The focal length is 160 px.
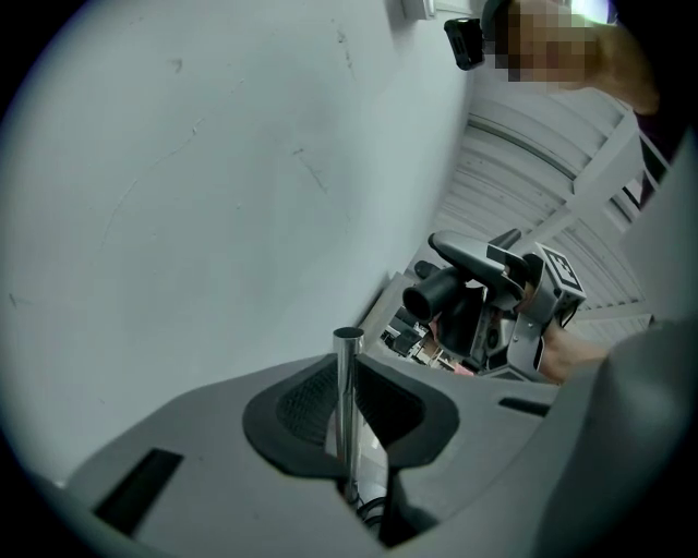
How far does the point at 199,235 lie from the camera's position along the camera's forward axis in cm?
13.4

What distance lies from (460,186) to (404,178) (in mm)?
1824

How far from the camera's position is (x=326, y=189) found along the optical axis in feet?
0.81

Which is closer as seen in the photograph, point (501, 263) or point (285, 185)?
point (501, 263)

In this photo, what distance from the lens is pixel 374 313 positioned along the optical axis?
953mm

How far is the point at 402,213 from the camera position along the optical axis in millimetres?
642

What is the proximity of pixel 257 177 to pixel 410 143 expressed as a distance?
1.473ft

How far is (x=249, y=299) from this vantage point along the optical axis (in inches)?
9.51

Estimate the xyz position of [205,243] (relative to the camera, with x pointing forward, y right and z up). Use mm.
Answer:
(144, -156, 37)

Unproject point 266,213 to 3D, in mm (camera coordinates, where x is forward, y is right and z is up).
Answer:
(190, -105, 83)

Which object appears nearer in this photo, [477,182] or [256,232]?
[256,232]

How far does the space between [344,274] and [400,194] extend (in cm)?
33.8

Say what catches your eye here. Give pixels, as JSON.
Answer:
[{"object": "thin chrome tube", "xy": [347, 403]}]

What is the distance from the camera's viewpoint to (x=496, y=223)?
1690mm

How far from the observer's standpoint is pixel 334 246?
0.36 metres

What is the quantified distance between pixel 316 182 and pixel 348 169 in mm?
76

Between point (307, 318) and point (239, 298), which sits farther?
point (307, 318)

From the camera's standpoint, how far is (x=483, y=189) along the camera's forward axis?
55.88 inches
